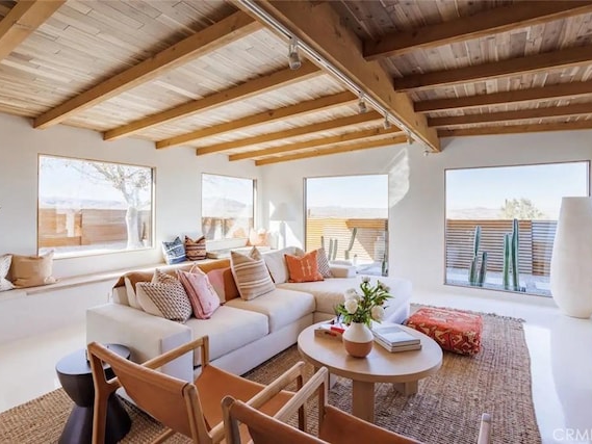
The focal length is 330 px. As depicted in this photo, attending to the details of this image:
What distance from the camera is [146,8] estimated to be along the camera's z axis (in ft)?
6.68

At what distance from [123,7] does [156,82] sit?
117cm

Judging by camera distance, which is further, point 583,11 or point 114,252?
point 114,252

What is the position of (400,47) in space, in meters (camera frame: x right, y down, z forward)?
(0.75, -1.27, 2.40)

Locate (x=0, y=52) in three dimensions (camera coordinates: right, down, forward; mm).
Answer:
(-2062, -1182, 2225)

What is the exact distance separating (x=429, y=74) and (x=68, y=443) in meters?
3.90

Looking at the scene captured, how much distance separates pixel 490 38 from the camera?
2.51 metres

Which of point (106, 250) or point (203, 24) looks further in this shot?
point (106, 250)

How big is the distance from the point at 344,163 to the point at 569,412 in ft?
16.2

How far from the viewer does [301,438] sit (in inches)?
35.4

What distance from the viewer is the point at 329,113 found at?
4362mm

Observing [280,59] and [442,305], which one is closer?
[280,59]

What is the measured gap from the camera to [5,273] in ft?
11.5

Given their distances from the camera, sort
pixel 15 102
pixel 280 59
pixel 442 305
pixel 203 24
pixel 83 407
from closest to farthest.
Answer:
1. pixel 83 407
2. pixel 203 24
3. pixel 280 59
4. pixel 15 102
5. pixel 442 305

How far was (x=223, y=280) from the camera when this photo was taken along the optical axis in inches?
131

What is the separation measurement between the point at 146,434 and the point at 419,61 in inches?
138

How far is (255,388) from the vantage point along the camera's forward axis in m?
1.73

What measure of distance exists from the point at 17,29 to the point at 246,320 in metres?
2.50

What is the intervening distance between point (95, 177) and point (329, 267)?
143 inches

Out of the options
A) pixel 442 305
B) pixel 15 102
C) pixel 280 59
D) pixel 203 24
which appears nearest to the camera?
pixel 203 24

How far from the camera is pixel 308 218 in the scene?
705cm

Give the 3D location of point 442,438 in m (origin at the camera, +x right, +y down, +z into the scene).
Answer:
(0.88, 1.31, 2.00)

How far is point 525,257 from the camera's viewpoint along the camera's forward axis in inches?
198
